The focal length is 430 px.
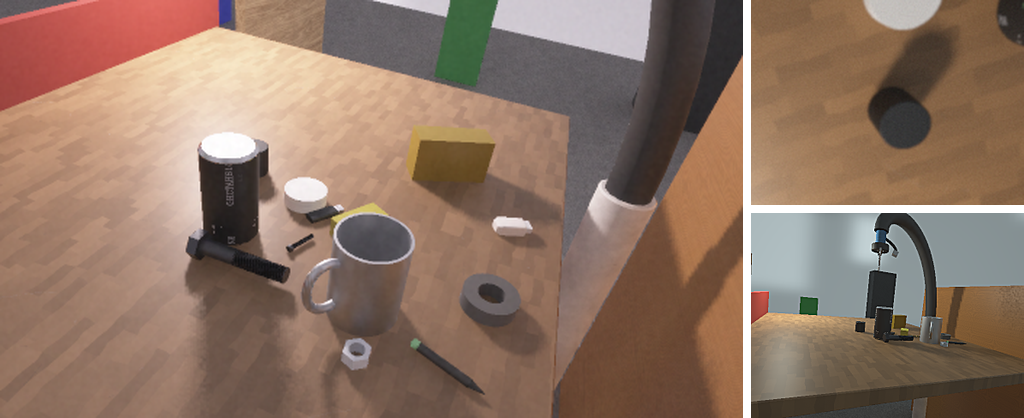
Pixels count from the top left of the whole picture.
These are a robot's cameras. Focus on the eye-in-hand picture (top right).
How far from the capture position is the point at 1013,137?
447mm

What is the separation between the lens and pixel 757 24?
1.137ft

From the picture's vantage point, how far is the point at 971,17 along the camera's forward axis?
1.305 feet

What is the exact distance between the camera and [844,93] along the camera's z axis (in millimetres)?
388

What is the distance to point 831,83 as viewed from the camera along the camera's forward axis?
381mm

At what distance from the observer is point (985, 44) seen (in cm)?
40.9

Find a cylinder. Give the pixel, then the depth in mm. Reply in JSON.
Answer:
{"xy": [899, 118], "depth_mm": 361}
